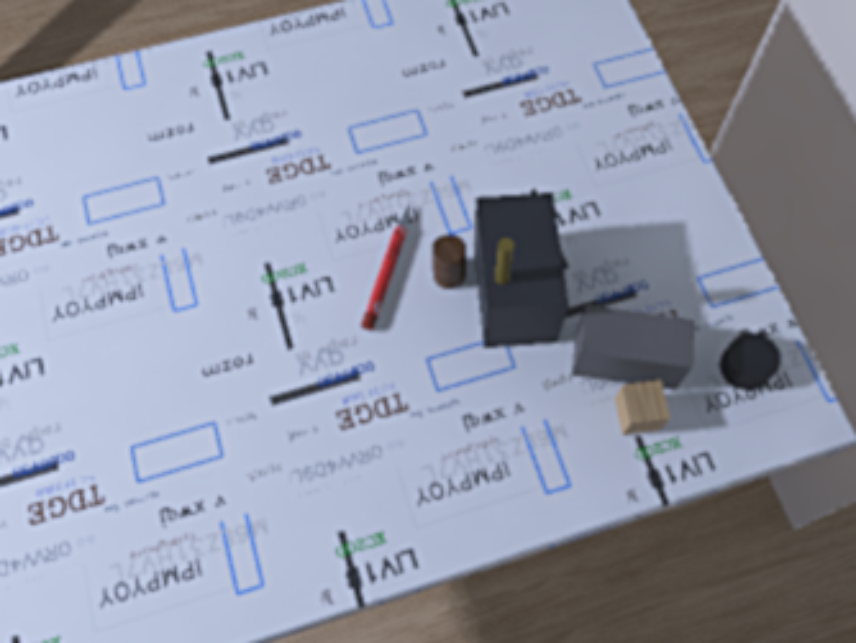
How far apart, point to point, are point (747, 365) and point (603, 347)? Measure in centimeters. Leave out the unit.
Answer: 12.3
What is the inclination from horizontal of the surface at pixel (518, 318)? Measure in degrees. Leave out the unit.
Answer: 89
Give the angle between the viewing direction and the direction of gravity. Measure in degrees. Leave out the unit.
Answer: 25
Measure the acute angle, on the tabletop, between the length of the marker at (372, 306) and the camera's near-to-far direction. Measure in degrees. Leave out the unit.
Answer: 20
